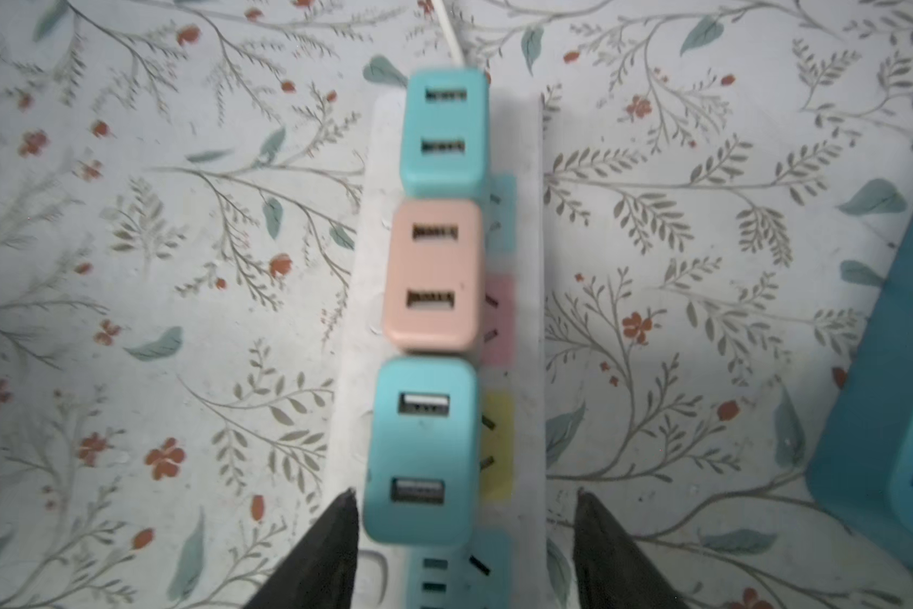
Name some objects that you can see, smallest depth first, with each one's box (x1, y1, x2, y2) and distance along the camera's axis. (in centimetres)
light blue plastic block: [363, 356, 481, 546]; 8.5 cm
light blue plastic block: [400, 69, 490, 205]; 10.2 cm

